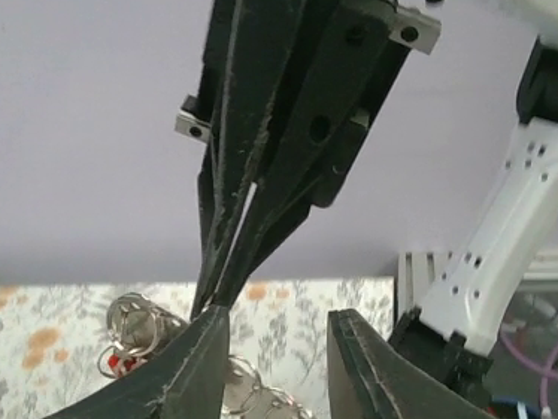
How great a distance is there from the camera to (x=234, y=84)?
0.658 ft

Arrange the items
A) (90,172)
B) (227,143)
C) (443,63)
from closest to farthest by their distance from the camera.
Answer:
(227,143), (443,63), (90,172)

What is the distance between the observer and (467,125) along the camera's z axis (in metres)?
0.734

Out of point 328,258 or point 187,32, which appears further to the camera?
point 328,258

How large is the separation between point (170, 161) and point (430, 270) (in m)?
0.393

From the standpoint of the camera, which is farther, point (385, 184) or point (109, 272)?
point (109, 272)

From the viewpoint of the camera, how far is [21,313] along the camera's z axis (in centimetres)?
85.7

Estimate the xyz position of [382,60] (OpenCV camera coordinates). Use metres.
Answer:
(0.039, -0.056, 0.220)

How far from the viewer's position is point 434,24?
0.203 meters

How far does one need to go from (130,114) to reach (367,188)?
0.337m

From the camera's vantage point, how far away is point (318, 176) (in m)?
0.245

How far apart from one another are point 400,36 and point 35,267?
895mm

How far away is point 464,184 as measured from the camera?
2.543 ft

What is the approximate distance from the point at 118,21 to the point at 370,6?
609 mm

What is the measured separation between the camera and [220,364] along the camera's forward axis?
0.138m

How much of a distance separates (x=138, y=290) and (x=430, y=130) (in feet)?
1.571

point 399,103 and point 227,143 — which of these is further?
point 399,103

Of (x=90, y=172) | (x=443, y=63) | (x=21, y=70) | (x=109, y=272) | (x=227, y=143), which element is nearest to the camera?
(x=227, y=143)

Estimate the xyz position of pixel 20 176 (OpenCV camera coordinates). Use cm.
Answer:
(-38.7, -4.8, 87.5)

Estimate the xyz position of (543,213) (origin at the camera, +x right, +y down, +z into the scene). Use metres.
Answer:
(0.213, 0.004, 0.463)

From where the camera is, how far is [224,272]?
20.5 centimetres

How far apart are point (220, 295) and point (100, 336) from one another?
64.0 cm

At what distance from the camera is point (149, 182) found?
2.771 feet
